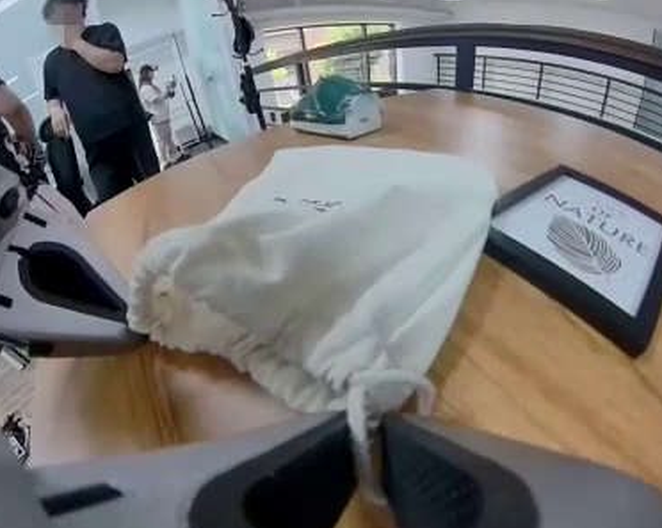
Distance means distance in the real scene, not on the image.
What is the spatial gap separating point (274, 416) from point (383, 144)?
37.1cm

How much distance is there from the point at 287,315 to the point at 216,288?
0.130ft

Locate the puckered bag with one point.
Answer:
[326, 255]

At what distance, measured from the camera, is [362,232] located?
0.147 m

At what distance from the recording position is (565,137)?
0.343 meters

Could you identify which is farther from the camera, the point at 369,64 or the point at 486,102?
the point at 369,64

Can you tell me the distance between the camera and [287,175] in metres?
0.294

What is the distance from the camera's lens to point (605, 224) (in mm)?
158

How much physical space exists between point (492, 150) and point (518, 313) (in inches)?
11.30

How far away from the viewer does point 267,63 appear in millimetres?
1989

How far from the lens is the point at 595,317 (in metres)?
0.110

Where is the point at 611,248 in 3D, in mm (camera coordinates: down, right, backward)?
(-17, 211, -139)

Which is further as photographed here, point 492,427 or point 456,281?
point 456,281

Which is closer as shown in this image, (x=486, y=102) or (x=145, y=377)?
(x=145, y=377)

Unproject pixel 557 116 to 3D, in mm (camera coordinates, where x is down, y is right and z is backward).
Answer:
(-367, 517, -459)

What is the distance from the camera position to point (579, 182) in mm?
212

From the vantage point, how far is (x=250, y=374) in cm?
13.6

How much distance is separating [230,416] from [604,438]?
18.3 centimetres
